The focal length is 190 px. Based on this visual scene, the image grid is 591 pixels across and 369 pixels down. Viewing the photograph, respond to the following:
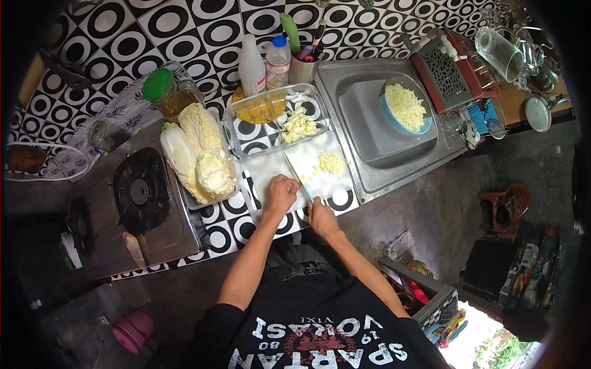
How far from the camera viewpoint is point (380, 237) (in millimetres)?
1442

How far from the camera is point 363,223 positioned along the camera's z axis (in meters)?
1.425

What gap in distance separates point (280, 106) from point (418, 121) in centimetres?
46.1

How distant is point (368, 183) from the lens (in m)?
0.588

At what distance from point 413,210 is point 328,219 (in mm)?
1415

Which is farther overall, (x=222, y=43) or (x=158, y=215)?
(x=158, y=215)

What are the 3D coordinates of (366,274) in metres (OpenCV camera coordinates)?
(0.153, 0.197, 0.365)

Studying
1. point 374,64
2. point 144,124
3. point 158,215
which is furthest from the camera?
point 374,64

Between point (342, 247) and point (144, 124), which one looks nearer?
point (342, 247)

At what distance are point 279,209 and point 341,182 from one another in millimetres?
219

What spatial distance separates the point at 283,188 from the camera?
0.491 meters

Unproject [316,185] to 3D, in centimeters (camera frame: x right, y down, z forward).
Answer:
(6.1, 0.1, 57.1)

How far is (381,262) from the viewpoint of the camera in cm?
137.6

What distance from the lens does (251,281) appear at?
351mm

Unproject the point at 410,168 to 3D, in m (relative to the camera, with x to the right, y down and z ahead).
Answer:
(0.422, -0.062, 0.607)

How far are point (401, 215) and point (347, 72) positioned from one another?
1.336 metres

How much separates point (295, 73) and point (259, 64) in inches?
4.90

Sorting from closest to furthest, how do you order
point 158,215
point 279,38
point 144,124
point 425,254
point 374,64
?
point 279,38, point 158,215, point 144,124, point 374,64, point 425,254

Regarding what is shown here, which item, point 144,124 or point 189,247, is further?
point 144,124

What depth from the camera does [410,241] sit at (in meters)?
1.475

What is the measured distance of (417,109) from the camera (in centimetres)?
51.2

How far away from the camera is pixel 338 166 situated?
563 millimetres

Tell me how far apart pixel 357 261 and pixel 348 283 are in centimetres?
5.7
